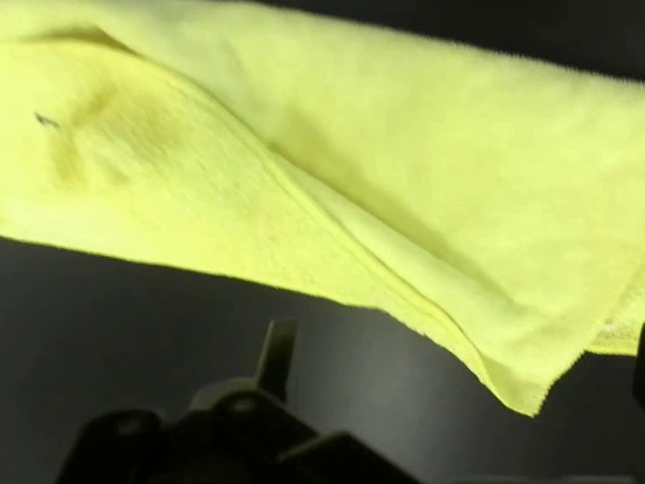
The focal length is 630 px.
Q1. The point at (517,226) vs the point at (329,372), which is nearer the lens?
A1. the point at (517,226)

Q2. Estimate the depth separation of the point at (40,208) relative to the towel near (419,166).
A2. 2.4 inches

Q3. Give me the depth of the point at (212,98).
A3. 11.8 inches

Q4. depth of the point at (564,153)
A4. 10.4 inches

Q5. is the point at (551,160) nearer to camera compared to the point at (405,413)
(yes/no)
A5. yes

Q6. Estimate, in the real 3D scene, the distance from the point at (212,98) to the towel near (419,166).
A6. 4.0 inches

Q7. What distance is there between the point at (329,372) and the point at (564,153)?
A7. 7.0 inches

